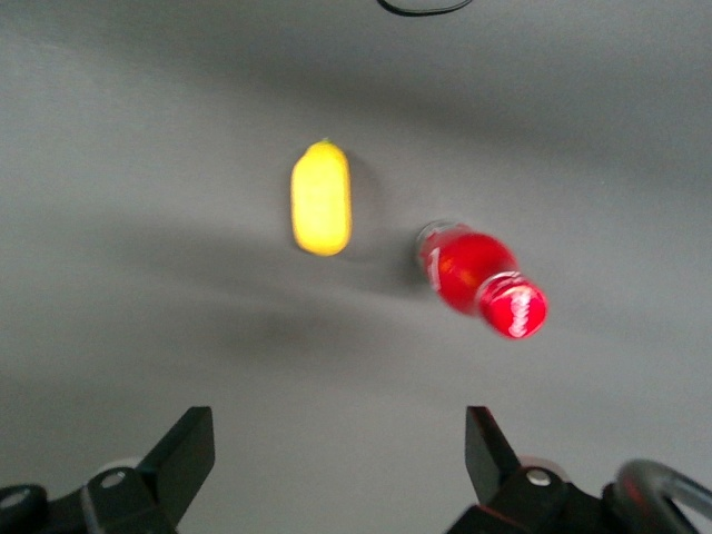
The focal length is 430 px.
[request] Camera distance of the coke bottle at 482,280 in centimetres? Roughly is fine.
[reply] 22
[request] Need depth of point 564,394 from the camera. (in centimetres) Roughly is fine.
[reply] 39
[request] camera to point 215,221 distance pls
(in centimetres) Roughly is fine.
[reply] 36
[request] What's the z-distance of point 514,507 from the camera in centimetres? Roughly is fine.
[reply] 8
[request] Point 48,114 is less than 62 centimeters from camera, true? (yes/no)
[reply] Yes.
[request] If I drew a straight line from point 48,114 to point 215,221, how long would it be in centimetres? Roughly is fine.
[reply] 16
